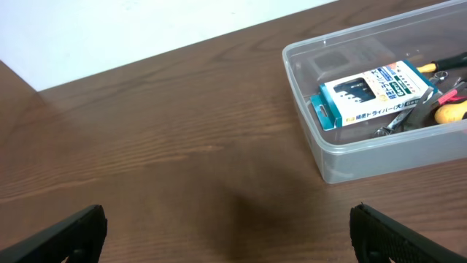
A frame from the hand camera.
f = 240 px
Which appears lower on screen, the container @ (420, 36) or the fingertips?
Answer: The fingertips.
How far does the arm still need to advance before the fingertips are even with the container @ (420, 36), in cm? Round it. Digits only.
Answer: 30
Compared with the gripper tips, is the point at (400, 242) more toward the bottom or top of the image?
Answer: Bottom.
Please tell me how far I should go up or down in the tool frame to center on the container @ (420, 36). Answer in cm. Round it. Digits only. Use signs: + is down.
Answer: -5
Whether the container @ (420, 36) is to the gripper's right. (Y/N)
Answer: Y.
